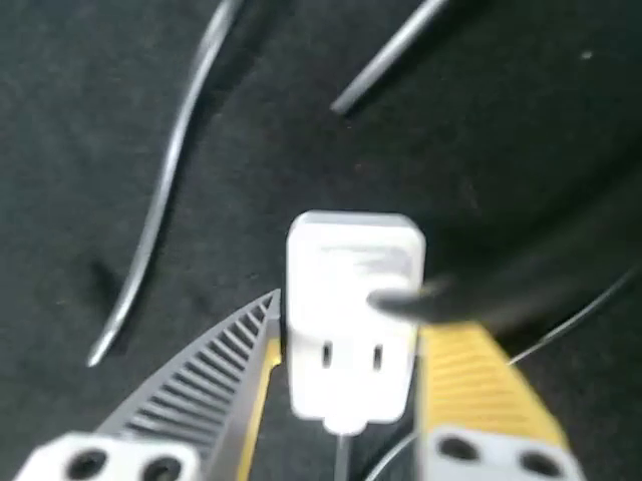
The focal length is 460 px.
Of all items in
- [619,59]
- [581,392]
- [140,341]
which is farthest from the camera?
[140,341]

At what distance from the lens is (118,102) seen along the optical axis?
124 mm

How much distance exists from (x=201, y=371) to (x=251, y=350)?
1.2cm

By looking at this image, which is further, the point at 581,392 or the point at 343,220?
the point at 581,392

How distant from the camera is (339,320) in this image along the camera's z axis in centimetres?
10.3

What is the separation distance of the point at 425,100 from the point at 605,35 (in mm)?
39

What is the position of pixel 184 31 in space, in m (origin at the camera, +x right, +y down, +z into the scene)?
(-0.032, -0.051, 0.115)

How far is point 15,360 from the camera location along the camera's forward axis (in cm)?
15.5

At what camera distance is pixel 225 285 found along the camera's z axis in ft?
0.433

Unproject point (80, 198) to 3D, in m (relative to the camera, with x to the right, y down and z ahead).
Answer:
(-0.067, -0.011, 0.134)

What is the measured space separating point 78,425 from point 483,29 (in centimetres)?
17.1

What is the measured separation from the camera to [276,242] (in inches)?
4.94

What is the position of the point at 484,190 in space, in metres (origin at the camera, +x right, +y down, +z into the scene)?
(0.042, -0.011, 0.111)

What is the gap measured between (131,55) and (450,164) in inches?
3.40

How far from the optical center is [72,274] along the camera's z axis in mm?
141

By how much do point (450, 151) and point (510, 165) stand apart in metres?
0.014

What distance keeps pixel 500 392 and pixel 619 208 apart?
0.179 ft

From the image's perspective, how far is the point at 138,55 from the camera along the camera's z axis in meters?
0.119

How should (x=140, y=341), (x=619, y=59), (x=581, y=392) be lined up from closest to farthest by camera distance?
(x=619, y=59)
(x=581, y=392)
(x=140, y=341)

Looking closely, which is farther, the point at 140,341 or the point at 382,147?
the point at 140,341

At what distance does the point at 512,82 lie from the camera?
104mm

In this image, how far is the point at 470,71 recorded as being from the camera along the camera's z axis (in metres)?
0.105

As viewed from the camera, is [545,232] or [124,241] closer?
[545,232]
